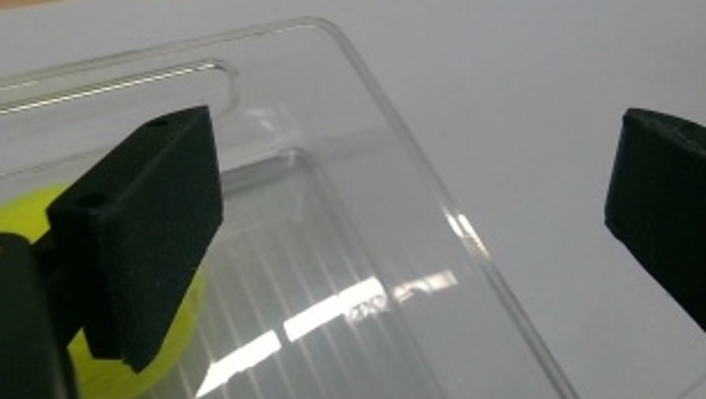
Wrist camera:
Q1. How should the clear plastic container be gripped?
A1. Gently, by its rim.

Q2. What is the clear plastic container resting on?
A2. The clear plastic container is on a pale, plain surface.

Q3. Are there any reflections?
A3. Yes, bright white reflections show on the clear plastic.

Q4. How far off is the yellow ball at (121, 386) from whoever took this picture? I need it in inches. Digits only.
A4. 5.7

